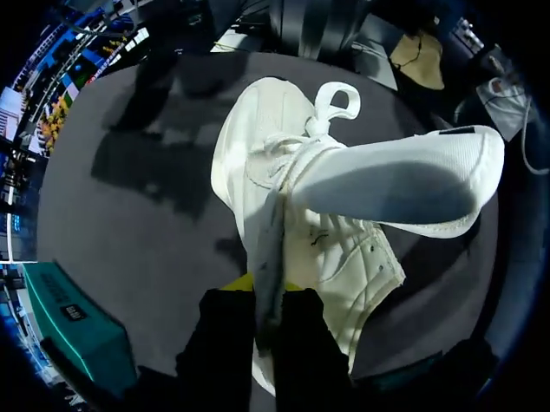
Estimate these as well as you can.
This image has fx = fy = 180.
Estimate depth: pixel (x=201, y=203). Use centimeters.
24.2
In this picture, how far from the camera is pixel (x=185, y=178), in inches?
9.7
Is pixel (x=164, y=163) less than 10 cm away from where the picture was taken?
No
